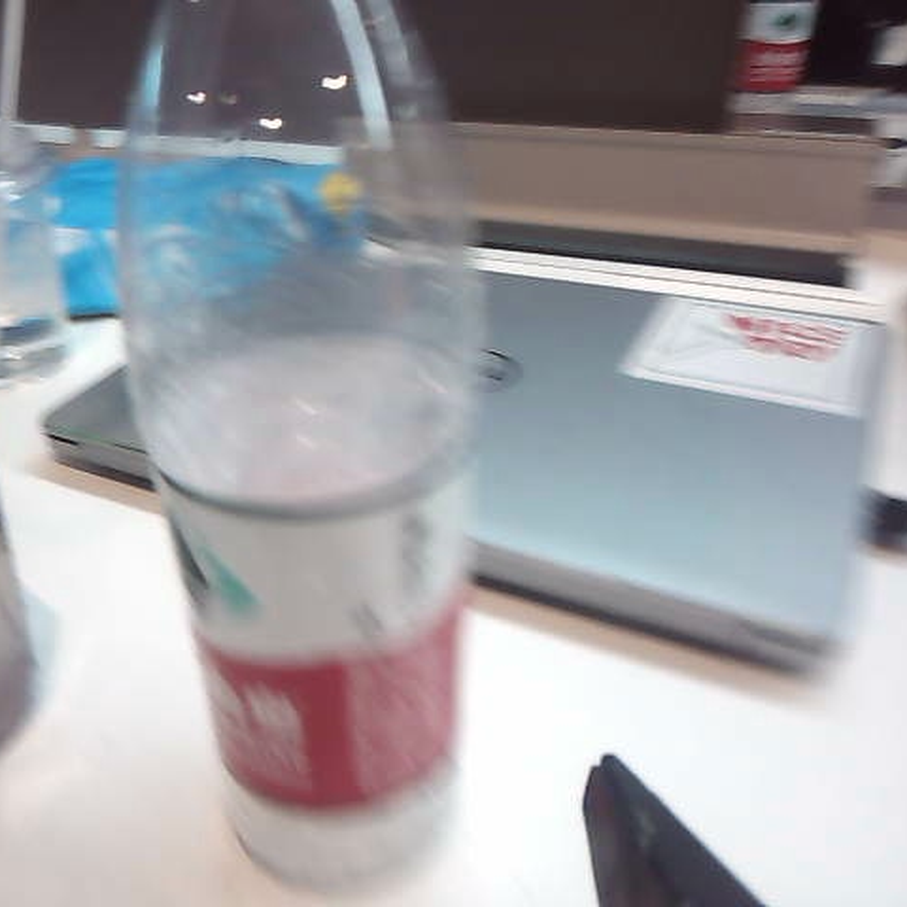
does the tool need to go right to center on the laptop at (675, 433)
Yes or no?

Yes

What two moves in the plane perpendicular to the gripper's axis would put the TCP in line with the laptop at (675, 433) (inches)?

5.1 in right, then 3.5 in down

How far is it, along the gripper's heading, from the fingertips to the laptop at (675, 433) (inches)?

9.0 in

